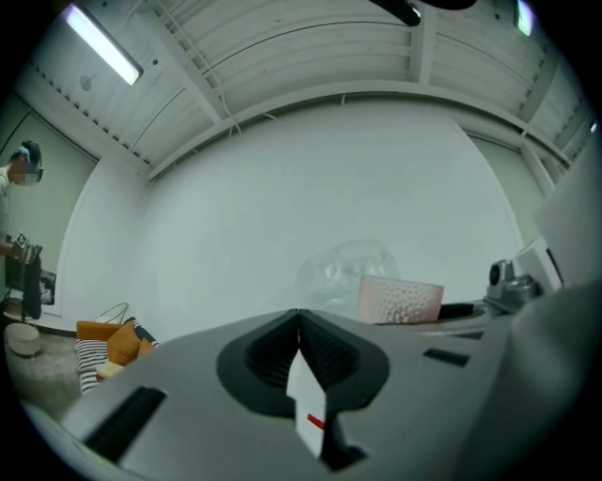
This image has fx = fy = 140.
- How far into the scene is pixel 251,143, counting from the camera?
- around 103.3 cm
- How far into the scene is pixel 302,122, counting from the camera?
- around 94.5 cm
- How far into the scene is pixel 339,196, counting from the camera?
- around 65.5 cm
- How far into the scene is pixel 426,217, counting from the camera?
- around 50.4 cm
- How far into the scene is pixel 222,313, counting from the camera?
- around 64.2 cm
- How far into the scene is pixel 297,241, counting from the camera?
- around 64.6 cm
